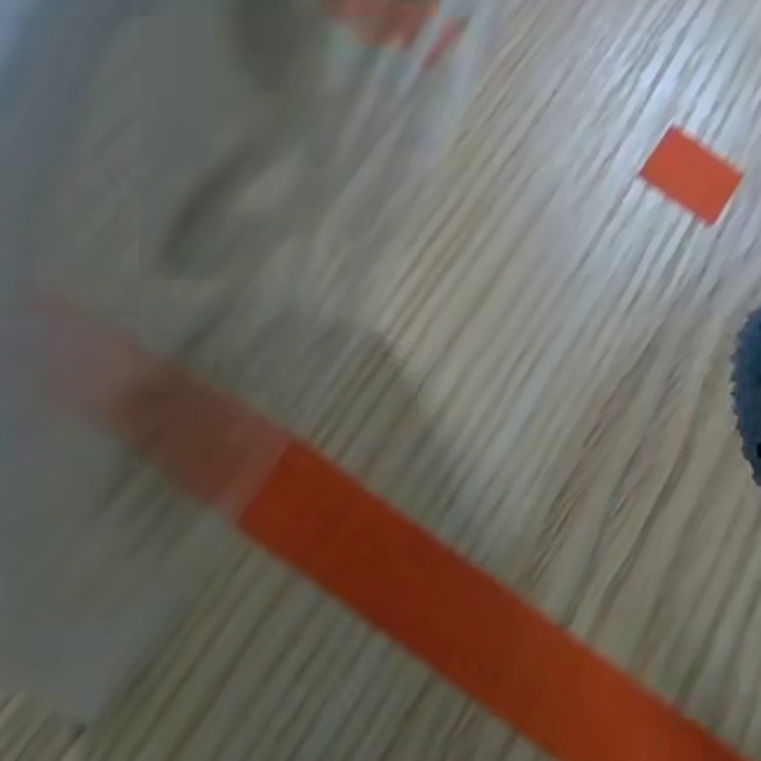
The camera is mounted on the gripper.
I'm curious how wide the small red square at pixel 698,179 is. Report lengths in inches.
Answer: 0.8 inches
